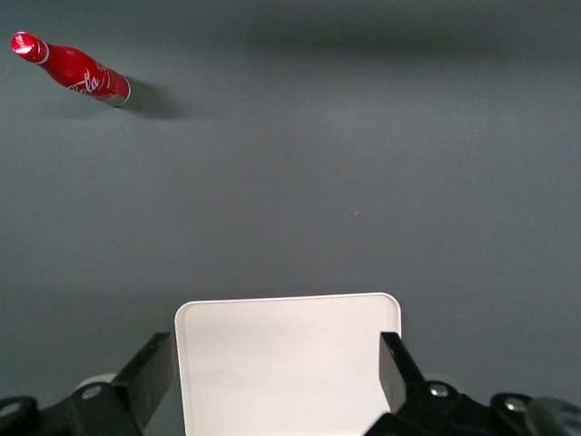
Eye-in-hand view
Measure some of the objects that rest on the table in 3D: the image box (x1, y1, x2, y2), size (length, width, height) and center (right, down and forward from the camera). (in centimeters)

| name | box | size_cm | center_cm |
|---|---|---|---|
| red bottle | [11, 32, 131, 106] | [5.8, 4.9, 16.7] | [-28.1, -19.4, 47.5] |

